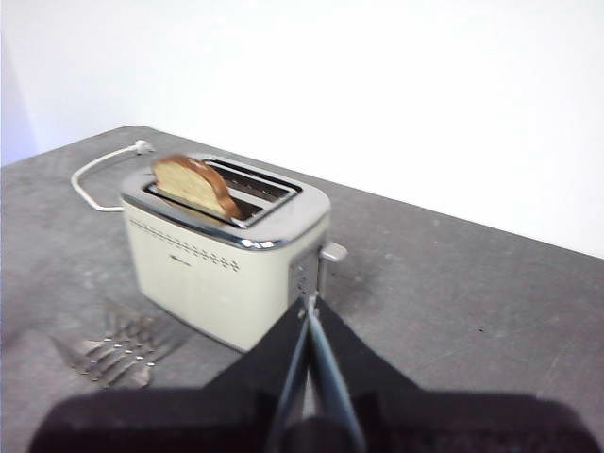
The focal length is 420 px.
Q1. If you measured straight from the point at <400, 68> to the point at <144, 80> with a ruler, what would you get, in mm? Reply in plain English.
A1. Straight-line distance, the point at <400, 68> to the point at <144, 80>: 661 mm.

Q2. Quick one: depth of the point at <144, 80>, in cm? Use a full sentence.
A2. From the viewpoint of this photo, the point at <144, 80> is 107.5 cm away.

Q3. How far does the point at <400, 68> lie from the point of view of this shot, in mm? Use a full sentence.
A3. The point at <400, 68> sits 761 mm from the camera.

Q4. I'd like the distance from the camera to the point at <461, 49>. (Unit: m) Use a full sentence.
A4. Looking through the camera, the point at <461, 49> is about 0.700 m away.

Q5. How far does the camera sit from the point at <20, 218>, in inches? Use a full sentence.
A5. From the lens, the point at <20, 218> is about 30.0 in away.

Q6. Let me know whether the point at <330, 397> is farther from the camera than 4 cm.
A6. Yep.

